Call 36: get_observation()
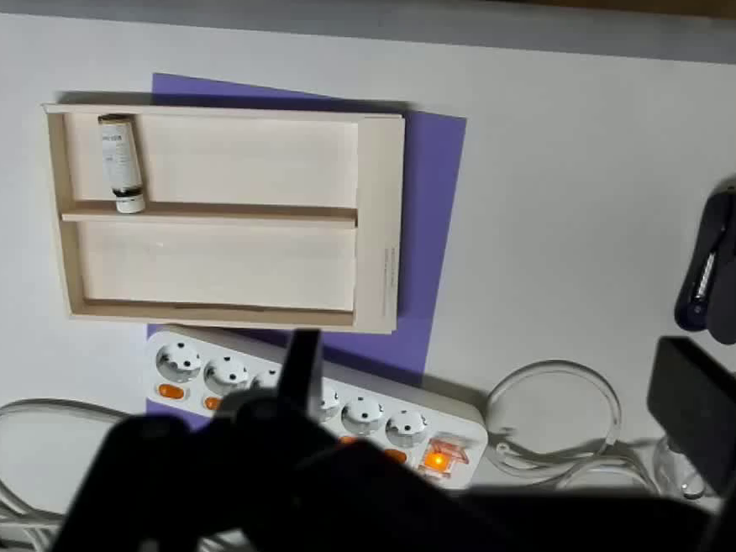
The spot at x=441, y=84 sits 502 mm from the camera.
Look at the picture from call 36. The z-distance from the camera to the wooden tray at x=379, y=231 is 528 mm.
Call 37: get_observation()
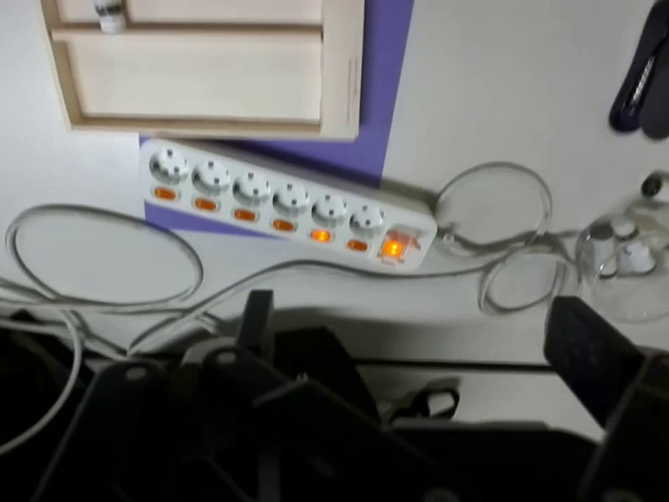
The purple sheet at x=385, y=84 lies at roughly 507 mm from the camera.
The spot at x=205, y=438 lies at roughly 114 mm from the camera.
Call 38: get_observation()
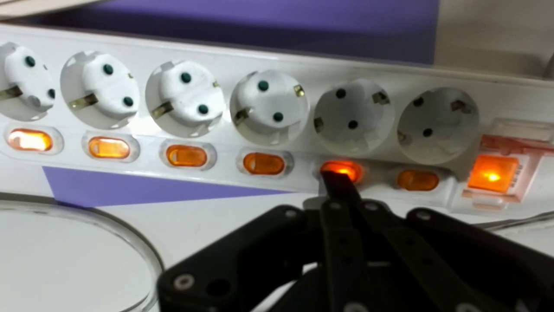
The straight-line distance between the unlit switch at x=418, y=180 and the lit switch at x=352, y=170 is 36 mm.
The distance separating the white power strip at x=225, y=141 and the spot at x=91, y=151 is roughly 74 mm.
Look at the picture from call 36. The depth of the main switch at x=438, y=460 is 565 mm.
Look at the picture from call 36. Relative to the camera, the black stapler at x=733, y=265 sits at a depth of 510 mm.
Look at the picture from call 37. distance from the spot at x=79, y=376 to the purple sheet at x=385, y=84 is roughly 546 mm
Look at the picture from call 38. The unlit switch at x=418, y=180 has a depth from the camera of 172 mm.
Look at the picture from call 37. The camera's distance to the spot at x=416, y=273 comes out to 624 mm.
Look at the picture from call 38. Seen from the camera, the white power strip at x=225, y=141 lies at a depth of 167 mm.
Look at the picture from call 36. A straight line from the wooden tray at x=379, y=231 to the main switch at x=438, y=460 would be 219 mm long.
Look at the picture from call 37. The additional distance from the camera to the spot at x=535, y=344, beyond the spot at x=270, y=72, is 198 mm.
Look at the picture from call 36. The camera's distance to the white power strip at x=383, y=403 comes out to 549 mm.
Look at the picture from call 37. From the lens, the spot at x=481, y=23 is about 482 mm away.
